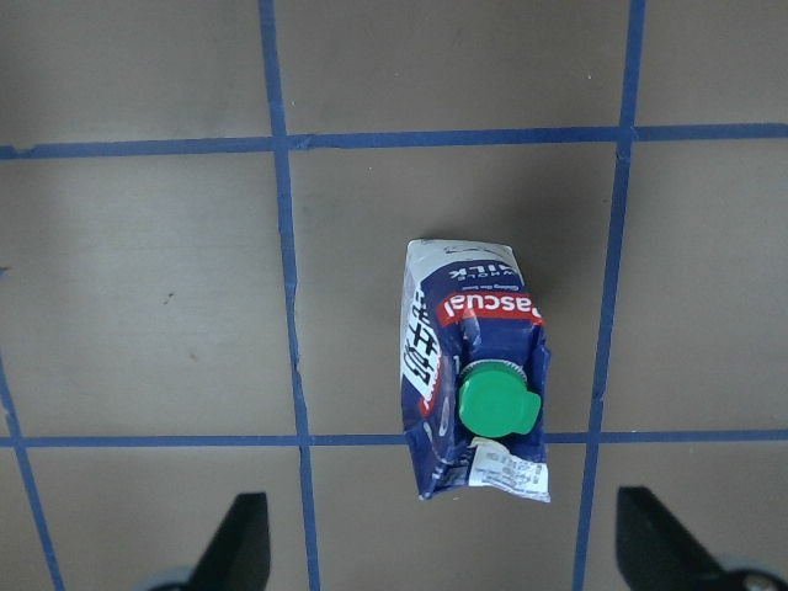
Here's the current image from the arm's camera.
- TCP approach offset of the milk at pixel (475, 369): 9 centimetres.
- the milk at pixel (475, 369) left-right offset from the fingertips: 2 centimetres right.
